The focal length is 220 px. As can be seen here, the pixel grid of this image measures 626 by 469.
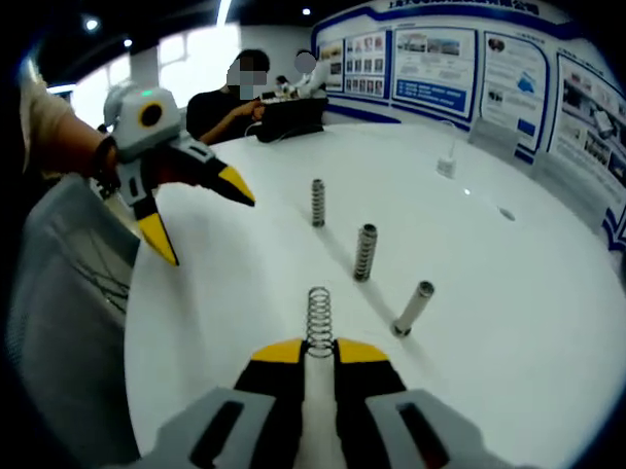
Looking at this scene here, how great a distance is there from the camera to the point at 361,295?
0.184m

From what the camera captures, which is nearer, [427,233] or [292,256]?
[292,256]

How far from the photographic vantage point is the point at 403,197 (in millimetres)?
319

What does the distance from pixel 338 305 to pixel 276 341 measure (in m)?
0.060

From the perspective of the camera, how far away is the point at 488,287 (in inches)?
6.90

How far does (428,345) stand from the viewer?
0.458ft

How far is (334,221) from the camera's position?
0.270 metres

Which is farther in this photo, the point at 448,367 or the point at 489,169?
the point at 489,169

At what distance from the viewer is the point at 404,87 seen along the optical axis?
2.078 m

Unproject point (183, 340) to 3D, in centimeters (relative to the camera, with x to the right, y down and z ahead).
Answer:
(-11.1, 9.0, 14.4)

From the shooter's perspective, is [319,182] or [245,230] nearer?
[319,182]

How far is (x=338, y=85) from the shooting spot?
324.8 centimetres

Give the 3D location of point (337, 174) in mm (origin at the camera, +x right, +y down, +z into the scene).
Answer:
(44, -111, 386)

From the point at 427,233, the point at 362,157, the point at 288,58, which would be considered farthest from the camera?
the point at 288,58

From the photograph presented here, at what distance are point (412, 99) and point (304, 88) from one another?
1.301 meters

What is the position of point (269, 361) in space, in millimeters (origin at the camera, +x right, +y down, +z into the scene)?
(-18, 51, 76)

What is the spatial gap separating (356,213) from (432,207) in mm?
130

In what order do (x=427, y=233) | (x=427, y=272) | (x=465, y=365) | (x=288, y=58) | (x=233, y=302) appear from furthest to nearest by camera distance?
(x=288, y=58), (x=427, y=233), (x=427, y=272), (x=233, y=302), (x=465, y=365)

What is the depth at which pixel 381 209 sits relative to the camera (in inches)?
11.51

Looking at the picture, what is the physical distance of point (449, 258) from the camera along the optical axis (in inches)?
8.40

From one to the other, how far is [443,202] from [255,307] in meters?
0.322

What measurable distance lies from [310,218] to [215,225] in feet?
0.419

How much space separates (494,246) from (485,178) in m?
0.326
